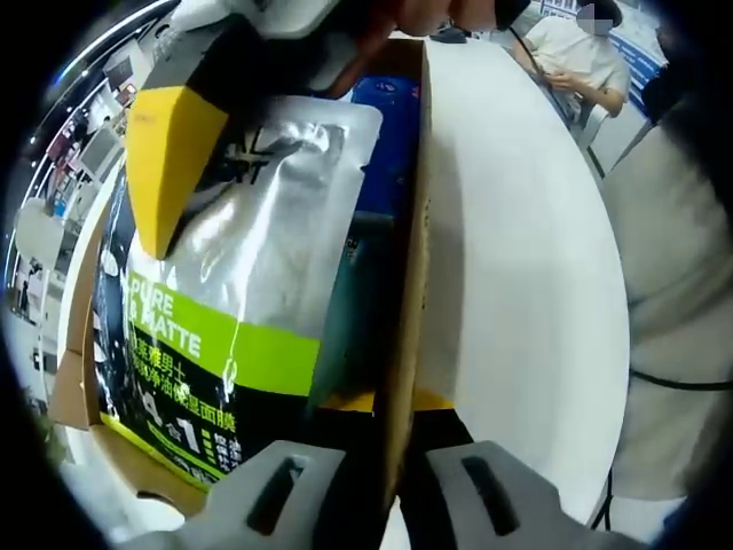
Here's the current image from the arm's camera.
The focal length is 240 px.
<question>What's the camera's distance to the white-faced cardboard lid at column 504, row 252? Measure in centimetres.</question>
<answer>About 14.2 cm from the camera.</answer>
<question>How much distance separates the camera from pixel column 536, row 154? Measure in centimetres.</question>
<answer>I'd say 17.4 cm.</answer>
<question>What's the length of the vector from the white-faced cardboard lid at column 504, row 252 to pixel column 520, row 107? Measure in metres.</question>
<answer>Roughly 0.228 m in a straight line.</answer>
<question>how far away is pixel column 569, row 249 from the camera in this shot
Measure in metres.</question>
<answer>It's 0.140 m away.</answer>
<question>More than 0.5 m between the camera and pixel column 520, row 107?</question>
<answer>no</answer>
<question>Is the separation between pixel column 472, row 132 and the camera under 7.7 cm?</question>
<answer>no</answer>
